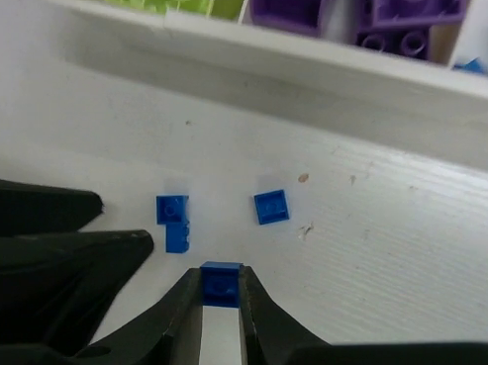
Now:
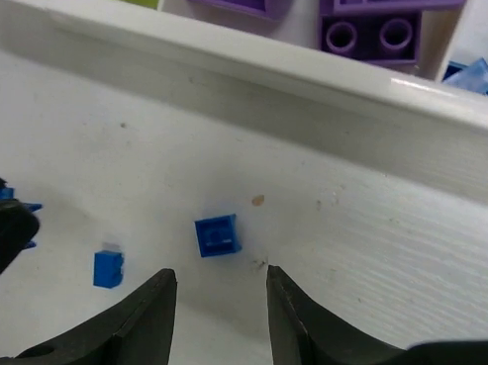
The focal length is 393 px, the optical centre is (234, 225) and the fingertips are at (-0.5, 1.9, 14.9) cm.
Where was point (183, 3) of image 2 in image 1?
[251, 22]
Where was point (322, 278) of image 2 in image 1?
[358, 238]
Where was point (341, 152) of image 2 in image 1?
[369, 137]
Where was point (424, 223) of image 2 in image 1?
[436, 189]
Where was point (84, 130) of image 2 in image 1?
[154, 128]
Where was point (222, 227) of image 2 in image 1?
[277, 200]
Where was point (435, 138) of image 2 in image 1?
[443, 121]
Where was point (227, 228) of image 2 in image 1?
[281, 200]
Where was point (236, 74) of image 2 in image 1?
[286, 77]
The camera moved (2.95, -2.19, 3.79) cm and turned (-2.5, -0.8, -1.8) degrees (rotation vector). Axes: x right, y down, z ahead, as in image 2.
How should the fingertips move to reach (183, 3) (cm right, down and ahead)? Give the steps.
Same point in image 1: (251, 22)
Lens distortion: small
With the camera's turn undone = (251, 22) rotated by (2.5, 0.8, 1.8) degrees = (264, 0)
Parallax in x = 264 − 183 = 81 px
Pixels from centre = 264 − 234 = 30 px
Depth = (focal length × move right − pixels from centre × move ahead) ÷ parallax = (393 × 2.95 − 30 × 3.79) ÷ 81 = (1159.35 − 113.7) ÷ 81 = 1045.65 ÷ 81 = 12.9 cm
Right of the camera = (x − centre x) × depth ÷ focal length = (183 − 234) × 12.9 ÷ 393 = -1.7 cm
Down from the camera = (y − centre y) × depth ÷ focal length = (3 − 225) × 12.9 ÷ 393 = -7.3 cm
Offset = (right, down, depth) − fingertips = (-1.7, -7.3, 12.9) − (-0.5, 1.9, 14.9) = (-1.2, -9.2, -2.0) cm
If I closed now, would that point be between the fingertips? no
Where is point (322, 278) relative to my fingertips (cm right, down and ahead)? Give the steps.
Same point in image 1: (358, 238)
Lens distortion: small
With the camera's turn undone = (358, 238) rotated by (2.5, 0.8, 1.8) degrees = (364, 225)
Parallax in y = 225 − 278 = -53 px
Pixels from centre = 225 − 225 = 0 px
Depth = (focal length × move down − pixels from centre × move ahead) ÷ parallax = (393 × (-2.19) − 0 × 3.79) ÷ (-53) = (-860.67 − 0) ÷ (-53) = -860.67 ÷ (-53) = 16.2 cm
Right of the camera = (x − centre x) × depth ÷ focal length = (322 − 234) × 16.2 ÷ 393 = 3.6 cm
Down from the camera = (y − centre y) × depth ÷ focal length = (278 − 225) × 16.2 ÷ 393 = 2.2 cm
Offset = (right, down, depth) − fingertips = (3.6, 2.2, 16.2) − (-0.5, 1.9, 14.9) = (4.1, 0.3, 1.3) cm
If I closed now, would that point be between the fingertips? maybe
